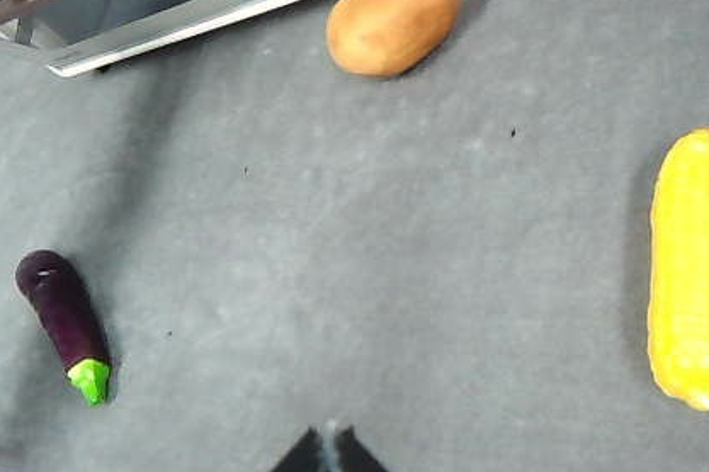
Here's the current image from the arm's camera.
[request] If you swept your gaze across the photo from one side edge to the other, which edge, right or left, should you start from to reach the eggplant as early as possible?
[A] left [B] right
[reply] A
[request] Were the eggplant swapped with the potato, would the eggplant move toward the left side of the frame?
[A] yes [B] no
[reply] B
